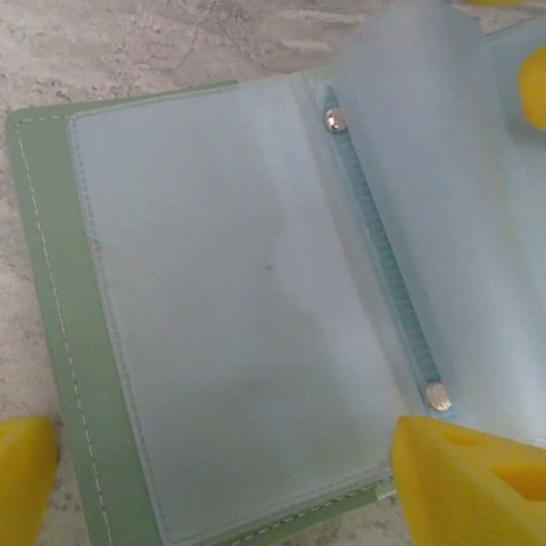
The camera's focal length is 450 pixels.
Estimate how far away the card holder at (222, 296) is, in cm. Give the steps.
Physical size ≈ 10.7 cm
Edges: (290, 76), (380, 497)
Size in the image = √((380 − 290)² + (497 − 76)²) = 431 px
Depth = focal length × physical size / size in the image = 450 × 10.7 / 431 = 11.2 cm
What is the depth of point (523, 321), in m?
0.097
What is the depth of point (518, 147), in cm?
10.8
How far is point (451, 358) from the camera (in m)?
0.102
